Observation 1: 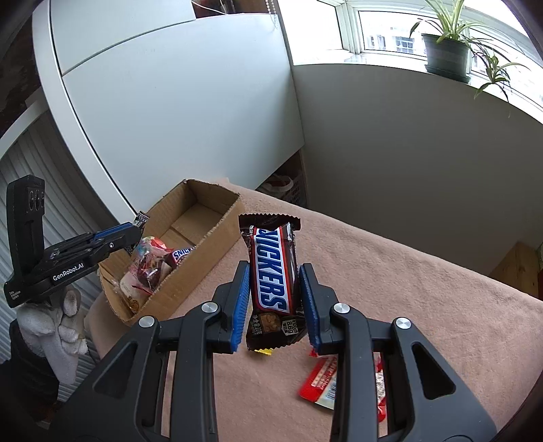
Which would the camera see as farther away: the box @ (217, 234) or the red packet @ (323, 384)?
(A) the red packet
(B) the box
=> B
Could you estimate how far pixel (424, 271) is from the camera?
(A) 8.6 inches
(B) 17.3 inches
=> A
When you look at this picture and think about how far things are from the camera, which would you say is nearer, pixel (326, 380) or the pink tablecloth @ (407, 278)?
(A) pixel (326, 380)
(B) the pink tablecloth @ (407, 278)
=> A
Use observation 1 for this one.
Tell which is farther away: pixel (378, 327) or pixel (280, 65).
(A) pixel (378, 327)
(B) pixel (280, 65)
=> B
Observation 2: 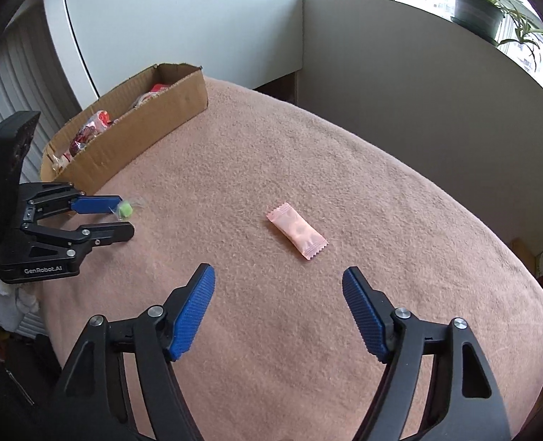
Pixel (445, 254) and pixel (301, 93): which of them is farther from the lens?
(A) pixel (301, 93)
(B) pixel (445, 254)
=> A
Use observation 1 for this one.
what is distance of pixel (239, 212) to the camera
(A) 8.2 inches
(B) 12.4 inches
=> B
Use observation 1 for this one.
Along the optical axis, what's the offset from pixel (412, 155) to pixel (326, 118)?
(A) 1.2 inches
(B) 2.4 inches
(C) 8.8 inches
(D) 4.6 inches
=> D
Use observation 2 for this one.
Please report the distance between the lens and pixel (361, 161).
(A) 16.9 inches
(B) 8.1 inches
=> B
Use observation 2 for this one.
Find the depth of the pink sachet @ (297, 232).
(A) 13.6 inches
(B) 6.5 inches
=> B
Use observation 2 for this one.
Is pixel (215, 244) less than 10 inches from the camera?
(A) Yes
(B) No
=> A
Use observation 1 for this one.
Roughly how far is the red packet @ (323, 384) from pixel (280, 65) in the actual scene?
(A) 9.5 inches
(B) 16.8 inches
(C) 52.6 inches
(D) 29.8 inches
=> D
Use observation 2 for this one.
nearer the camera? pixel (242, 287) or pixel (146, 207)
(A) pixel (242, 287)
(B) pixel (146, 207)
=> A
